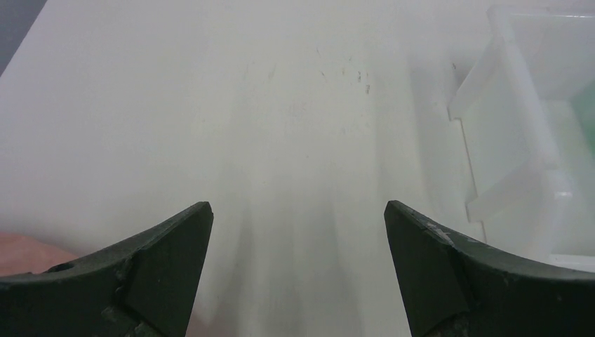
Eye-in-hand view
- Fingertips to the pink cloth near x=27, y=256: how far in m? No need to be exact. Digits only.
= 0.16
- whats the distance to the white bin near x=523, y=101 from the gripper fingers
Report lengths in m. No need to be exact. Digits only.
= 0.14
